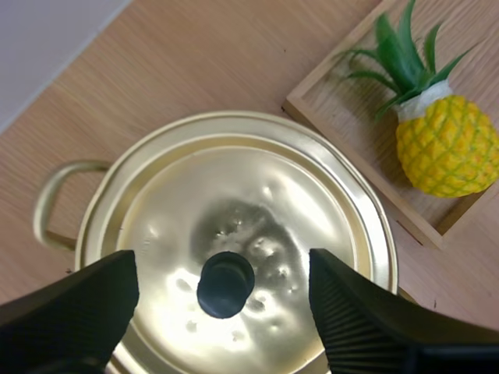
To grasp the round black knob at (224,284), the gripper must open about 2.4 cm.
The distance between the lens and the round black knob at (224,284) is 13.6 cm.
